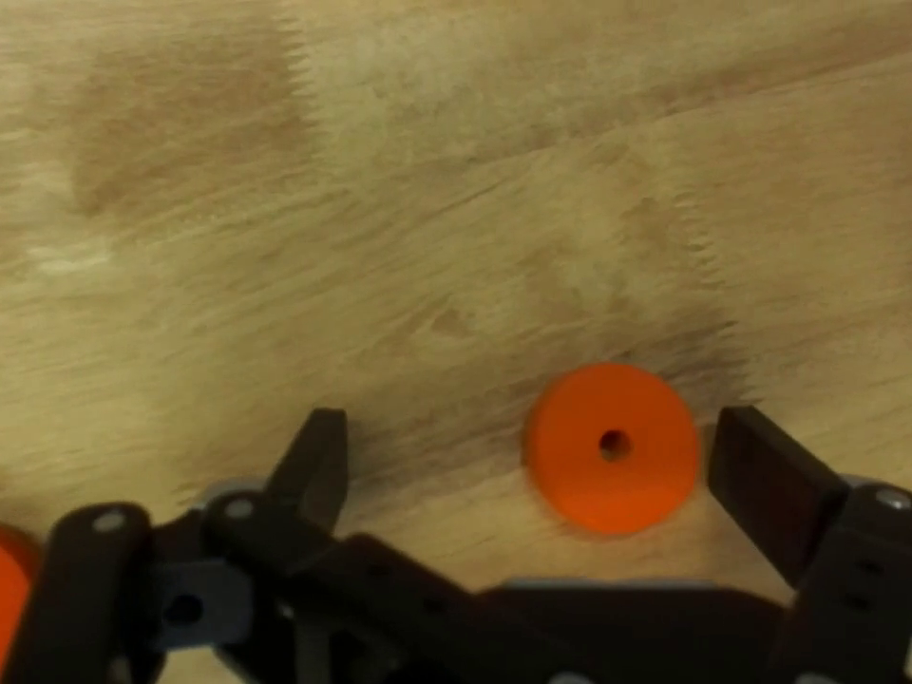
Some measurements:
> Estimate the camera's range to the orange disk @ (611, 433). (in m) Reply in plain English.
Seen from the camera, the orange disk @ (611, 433) lies at a depth of 0.155 m.
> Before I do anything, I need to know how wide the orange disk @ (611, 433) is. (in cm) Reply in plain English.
In reality, the orange disk @ (611, 433) is 3.7 cm wide.
